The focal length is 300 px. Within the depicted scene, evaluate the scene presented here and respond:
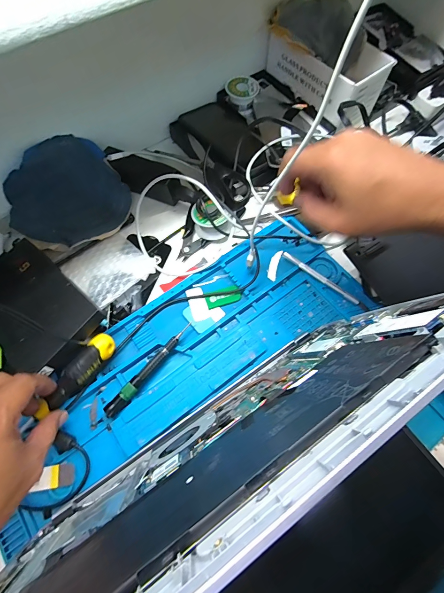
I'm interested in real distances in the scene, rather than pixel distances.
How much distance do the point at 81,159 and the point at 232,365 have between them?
0.344 metres

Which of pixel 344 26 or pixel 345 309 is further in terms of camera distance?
pixel 344 26

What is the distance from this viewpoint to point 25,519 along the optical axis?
0.295 meters

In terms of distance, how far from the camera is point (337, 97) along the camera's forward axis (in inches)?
17.37

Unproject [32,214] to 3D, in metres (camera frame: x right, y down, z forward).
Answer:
(-0.266, -0.114, 0.422)

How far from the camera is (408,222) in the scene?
9.47 inches

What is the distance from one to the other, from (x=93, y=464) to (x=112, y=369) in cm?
9.7

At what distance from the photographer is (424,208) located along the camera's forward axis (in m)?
0.233

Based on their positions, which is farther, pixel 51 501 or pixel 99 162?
pixel 99 162

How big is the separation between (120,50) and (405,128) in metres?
0.476

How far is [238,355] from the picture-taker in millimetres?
355

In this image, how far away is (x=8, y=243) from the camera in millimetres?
412

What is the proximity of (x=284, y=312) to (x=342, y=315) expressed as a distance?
0.072 meters

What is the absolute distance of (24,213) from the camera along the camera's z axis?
423 mm

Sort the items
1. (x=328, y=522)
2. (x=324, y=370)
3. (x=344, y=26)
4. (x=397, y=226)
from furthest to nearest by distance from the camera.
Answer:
(x=344, y=26)
(x=328, y=522)
(x=397, y=226)
(x=324, y=370)

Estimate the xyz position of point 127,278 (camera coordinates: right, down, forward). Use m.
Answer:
(-0.122, -0.023, 0.389)

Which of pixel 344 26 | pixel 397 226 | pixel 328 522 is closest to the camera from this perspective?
pixel 397 226

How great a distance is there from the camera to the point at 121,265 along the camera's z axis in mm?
400

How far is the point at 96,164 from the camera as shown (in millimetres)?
416

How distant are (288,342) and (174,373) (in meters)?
0.140

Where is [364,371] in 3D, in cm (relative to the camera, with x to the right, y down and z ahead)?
(7.2, 3.8, 15.3)

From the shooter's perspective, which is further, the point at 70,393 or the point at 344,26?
the point at 344,26

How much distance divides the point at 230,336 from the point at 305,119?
1.252ft
